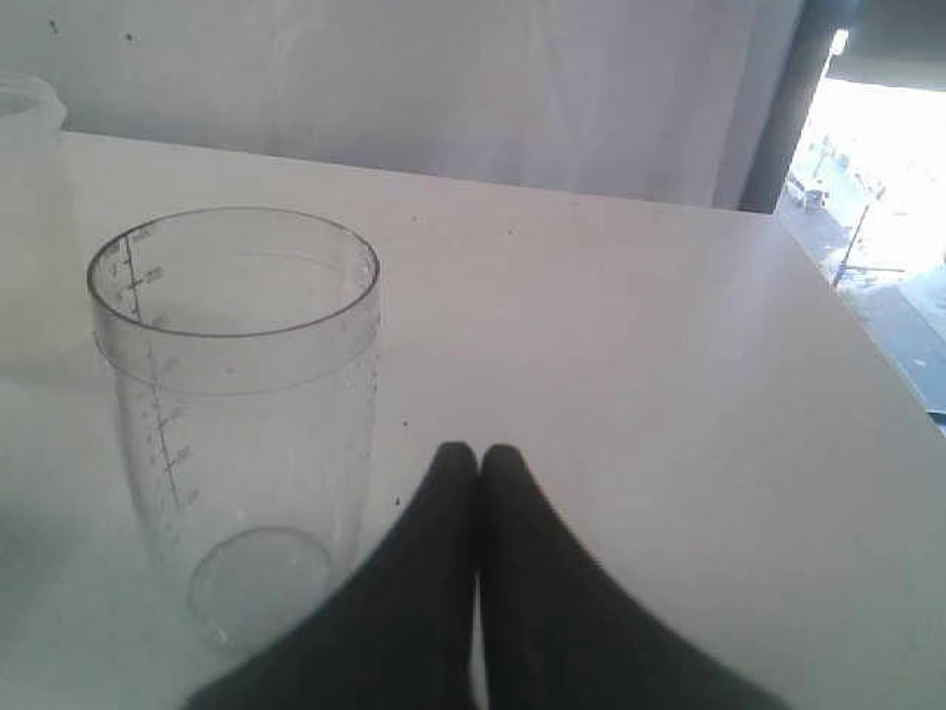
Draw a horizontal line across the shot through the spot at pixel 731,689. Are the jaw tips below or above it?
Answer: above
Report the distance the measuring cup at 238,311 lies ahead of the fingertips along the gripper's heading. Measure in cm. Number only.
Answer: 15.3
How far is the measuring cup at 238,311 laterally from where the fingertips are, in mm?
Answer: 85 to the left
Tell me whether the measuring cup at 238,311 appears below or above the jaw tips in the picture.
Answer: above
